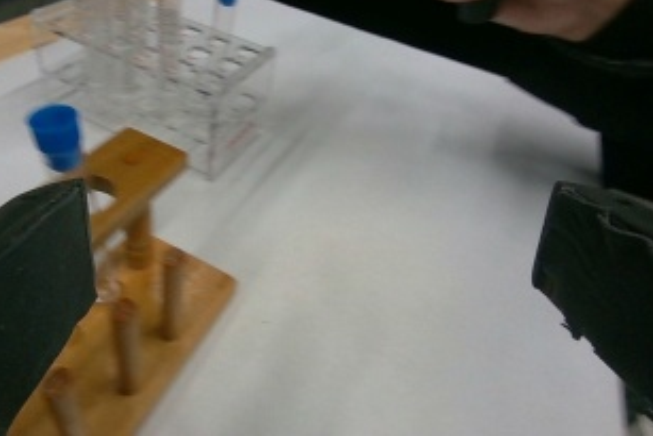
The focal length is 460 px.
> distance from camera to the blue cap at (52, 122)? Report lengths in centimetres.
It's about 15.3 cm away.
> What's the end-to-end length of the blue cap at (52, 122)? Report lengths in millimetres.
23 mm, roughly.
